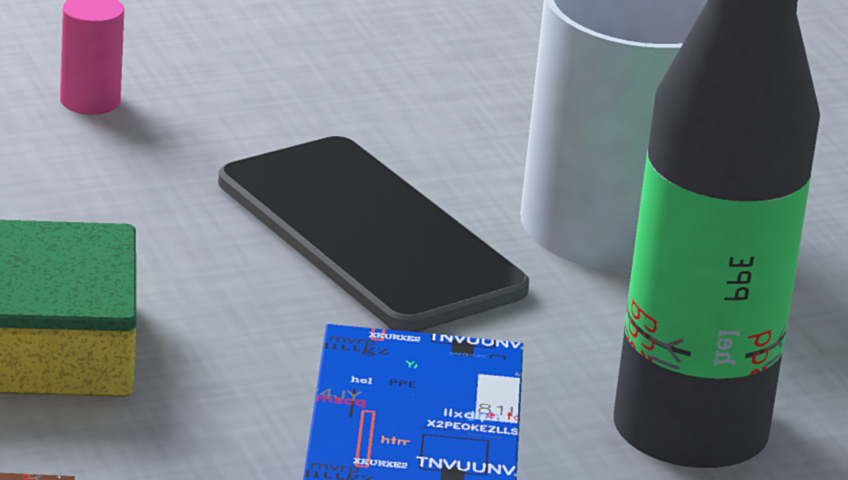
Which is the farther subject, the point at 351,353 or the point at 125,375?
the point at 125,375

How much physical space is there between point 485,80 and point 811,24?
0.580ft

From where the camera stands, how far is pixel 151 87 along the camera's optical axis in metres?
1.49

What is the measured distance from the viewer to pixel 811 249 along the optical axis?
1.41 m

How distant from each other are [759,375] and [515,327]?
126 millimetres

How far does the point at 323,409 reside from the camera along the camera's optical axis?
1152 millimetres

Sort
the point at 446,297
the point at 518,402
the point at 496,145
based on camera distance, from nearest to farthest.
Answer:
the point at 518,402 → the point at 446,297 → the point at 496,145

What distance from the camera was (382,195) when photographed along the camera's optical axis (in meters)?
1.40

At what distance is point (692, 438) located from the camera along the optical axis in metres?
1.25

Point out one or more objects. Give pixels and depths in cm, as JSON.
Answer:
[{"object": "cylinder", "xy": [91, 55], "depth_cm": 144.5}]

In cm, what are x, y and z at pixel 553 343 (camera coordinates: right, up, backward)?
(5.1, -4.1, -132.8)

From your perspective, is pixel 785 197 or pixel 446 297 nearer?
pixel 785 197

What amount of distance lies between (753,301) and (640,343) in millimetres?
48

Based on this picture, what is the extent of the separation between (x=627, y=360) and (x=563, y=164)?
133 mm

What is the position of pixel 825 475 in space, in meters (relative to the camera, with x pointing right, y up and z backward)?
(0.151, -0.088, -1.262)

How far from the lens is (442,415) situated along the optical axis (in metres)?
1.16

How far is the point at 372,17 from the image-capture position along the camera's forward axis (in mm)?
1565

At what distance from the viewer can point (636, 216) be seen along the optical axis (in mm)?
1367
